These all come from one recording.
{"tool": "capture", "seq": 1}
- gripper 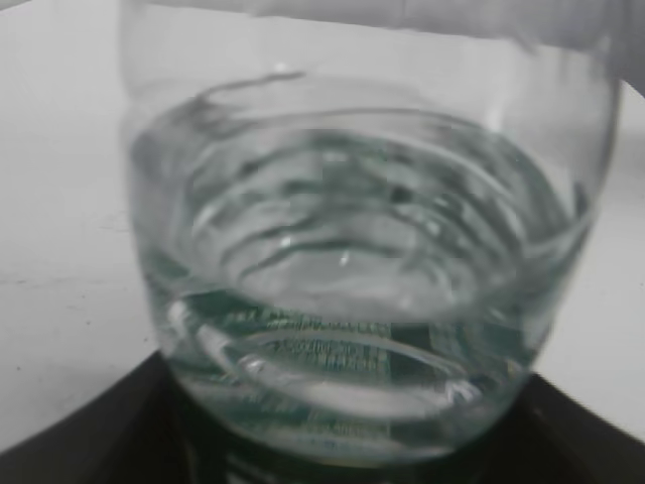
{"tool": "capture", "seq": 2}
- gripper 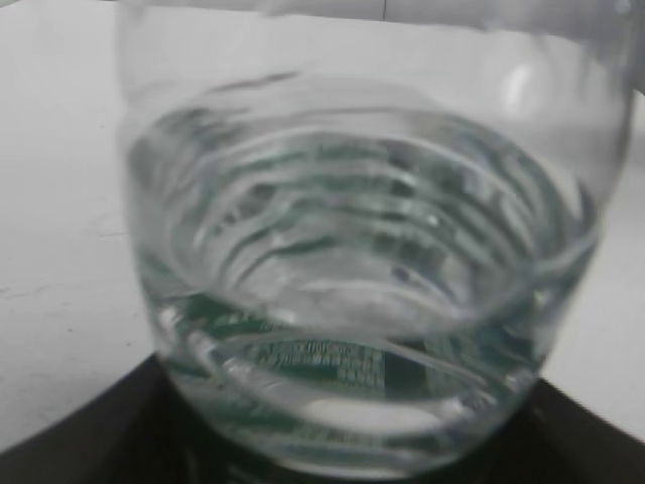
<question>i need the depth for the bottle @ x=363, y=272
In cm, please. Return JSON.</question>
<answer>{"answer_cm": 19.4}</answer>
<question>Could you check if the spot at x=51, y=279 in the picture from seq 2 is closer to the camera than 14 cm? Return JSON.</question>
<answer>{"answer": false}</answer>
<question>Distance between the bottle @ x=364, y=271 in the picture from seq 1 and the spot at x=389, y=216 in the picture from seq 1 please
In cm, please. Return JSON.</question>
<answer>{"answer_cm": 4.3}</answer>
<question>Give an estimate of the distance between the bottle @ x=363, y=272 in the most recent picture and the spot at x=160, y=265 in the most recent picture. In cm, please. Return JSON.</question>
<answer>{"answer_cm": 7.9}</answer>
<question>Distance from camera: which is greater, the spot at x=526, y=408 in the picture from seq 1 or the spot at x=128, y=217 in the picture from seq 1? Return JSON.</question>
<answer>{"answer": "spot at x=128, y=217 in the picture from seq 1"}</answer>
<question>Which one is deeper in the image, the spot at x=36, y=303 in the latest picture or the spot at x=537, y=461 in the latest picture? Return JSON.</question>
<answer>{"answer": "spot at x=36, y=303 in the latest picture"}</answer>
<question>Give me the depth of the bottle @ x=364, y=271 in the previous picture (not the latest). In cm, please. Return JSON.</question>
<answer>{"answer_cm": 19.5}</answer>
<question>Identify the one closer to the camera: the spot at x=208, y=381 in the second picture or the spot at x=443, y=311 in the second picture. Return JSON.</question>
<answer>{"answer": "spot at x=208, y=381 in the second picture"}</answer>
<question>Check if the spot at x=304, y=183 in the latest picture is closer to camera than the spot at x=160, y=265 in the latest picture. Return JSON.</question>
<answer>{"answer": false}</answer>
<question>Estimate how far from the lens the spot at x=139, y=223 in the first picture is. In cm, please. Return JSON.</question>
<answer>{"answer_cm": 21.4}</answer>
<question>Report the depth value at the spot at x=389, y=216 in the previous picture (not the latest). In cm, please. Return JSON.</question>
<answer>{"answer_cm": 22.8}</answer>
